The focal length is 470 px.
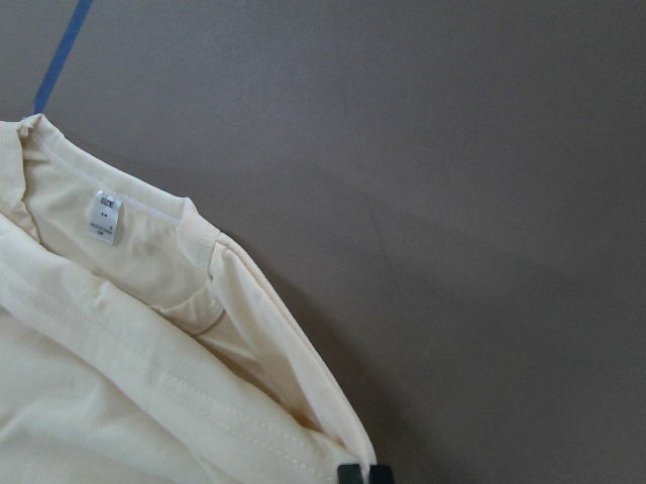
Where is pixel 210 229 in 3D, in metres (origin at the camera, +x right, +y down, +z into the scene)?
(-0.057, -0.006, 0.232)

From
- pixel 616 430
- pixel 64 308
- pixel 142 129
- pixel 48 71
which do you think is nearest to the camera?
pixel 616 430

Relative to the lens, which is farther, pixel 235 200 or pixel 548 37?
pixel 235 200

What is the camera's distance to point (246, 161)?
24.8 cm

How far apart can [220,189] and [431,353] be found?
137mm

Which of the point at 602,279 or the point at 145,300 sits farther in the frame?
the point at 145,300

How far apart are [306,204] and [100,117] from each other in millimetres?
142

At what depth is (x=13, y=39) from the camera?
0.994 ft

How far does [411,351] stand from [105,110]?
222mm

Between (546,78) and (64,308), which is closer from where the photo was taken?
(546,78)

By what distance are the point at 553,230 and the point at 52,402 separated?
263 mm

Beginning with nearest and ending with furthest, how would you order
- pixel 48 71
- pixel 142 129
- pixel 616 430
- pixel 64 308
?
pixel 616 430
pixel 64 308
pixel 142 129
pixel 48 71

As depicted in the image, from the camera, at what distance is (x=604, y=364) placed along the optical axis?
0.637 ft

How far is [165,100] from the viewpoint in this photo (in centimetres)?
26.6

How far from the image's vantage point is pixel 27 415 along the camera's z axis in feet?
0.82

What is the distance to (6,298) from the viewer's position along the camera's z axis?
250 millimetres

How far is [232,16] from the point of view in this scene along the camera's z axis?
257 millimetres

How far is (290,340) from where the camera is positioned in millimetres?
199

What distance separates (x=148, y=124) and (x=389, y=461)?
0.721 ft

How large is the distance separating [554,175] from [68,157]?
0.26 meters

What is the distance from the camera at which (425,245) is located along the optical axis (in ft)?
0.72

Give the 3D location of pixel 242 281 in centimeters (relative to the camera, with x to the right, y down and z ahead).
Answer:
(-3.8, 1.9, 21.6)

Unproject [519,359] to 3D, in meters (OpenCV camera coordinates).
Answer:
(0.085, 0.052, 0.203)
